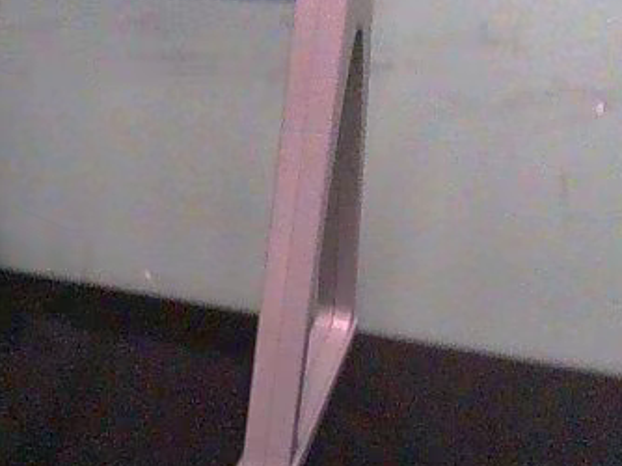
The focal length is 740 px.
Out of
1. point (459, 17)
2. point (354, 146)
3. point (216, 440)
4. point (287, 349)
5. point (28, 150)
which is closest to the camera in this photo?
point (287, 349)

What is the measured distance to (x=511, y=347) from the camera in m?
0.461

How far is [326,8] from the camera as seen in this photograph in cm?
28.9

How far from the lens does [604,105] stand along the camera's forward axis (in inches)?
16.07

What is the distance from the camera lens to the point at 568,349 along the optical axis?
1.487ft

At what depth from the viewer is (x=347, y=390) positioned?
1.326 ft

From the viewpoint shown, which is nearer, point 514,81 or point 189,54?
point 514,81

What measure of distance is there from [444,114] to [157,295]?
0.740 feet

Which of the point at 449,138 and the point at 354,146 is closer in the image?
the point at 354,146

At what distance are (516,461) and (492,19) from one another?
0.228 m

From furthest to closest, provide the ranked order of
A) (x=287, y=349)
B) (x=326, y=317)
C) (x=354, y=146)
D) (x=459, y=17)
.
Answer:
(x=326, y=317) > (x=459, y=17) > (x=354, y=146) > (x=287, y=349)

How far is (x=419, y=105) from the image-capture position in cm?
42.9

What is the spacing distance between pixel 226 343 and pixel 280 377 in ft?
0.466

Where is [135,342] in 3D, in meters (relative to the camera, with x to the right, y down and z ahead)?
(-0.107, 0.066, 0.434)

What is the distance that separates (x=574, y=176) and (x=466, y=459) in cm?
17.1

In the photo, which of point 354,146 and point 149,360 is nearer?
point 354,146

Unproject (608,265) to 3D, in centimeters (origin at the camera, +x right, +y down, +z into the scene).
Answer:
(16.9, 2.0, 43.4)

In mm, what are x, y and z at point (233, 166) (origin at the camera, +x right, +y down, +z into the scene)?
(-49, -41, 466)

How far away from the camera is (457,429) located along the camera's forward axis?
379 millimetres

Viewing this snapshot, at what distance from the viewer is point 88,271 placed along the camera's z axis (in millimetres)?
512

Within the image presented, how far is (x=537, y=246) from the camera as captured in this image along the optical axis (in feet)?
1.442

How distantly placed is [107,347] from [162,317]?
52mm

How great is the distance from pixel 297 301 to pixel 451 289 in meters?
0.179
